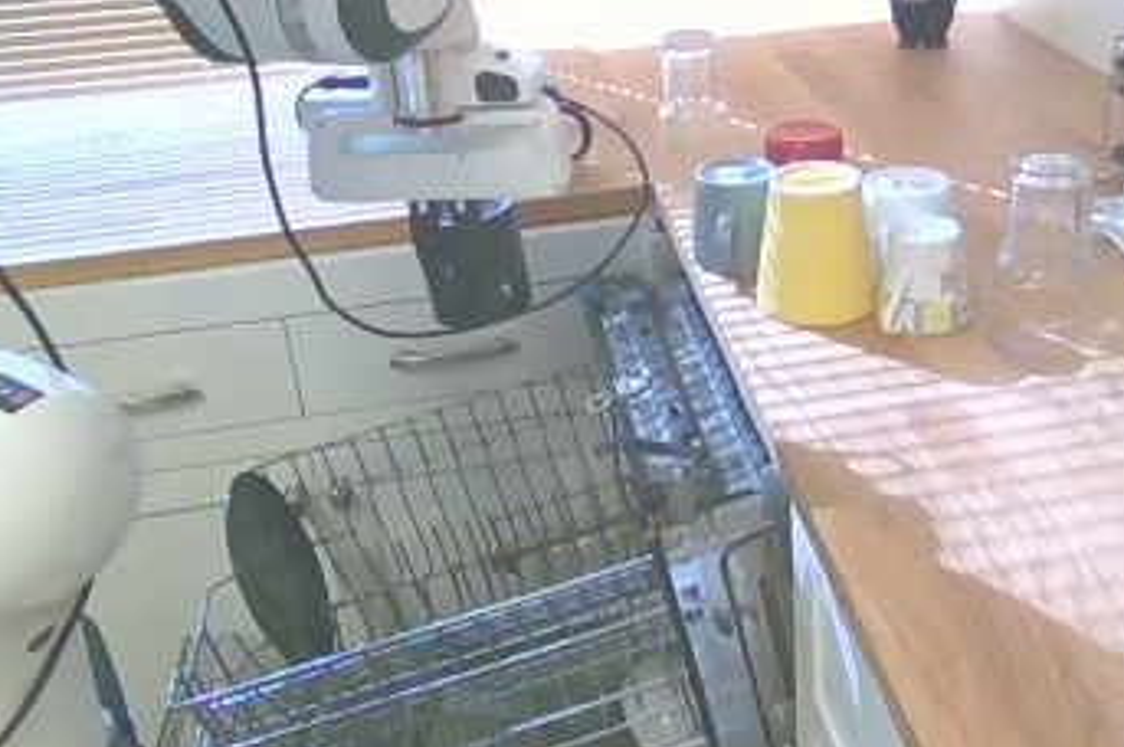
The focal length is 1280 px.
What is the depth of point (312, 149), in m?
0.968
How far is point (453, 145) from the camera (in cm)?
96.2
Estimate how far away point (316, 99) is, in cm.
96.8
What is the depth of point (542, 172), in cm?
96.1
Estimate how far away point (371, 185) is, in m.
0.976
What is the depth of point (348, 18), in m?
0.805
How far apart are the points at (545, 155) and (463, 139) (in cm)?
6.4
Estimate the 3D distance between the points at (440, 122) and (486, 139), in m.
0.037
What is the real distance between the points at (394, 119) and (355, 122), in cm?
3.2
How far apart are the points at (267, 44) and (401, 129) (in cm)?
14.1
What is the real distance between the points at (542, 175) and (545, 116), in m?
0.048
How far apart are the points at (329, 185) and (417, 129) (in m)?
0.093
